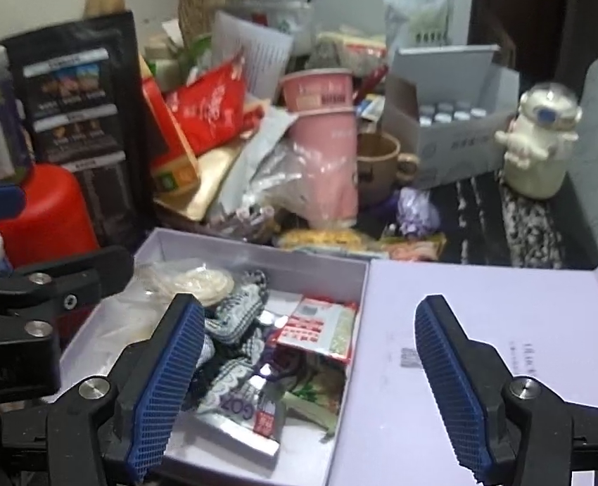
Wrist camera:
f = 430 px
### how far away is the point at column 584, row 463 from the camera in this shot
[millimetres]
approximately 67 mm

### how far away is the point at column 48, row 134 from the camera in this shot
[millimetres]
approximately 363 mm

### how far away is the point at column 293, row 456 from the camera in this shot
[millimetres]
approximately 308 mm

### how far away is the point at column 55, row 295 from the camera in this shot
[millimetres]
approximately 116 mm

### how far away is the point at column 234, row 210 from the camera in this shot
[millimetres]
approximately 440 mm

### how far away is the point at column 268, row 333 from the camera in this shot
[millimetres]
approximately 360 mm

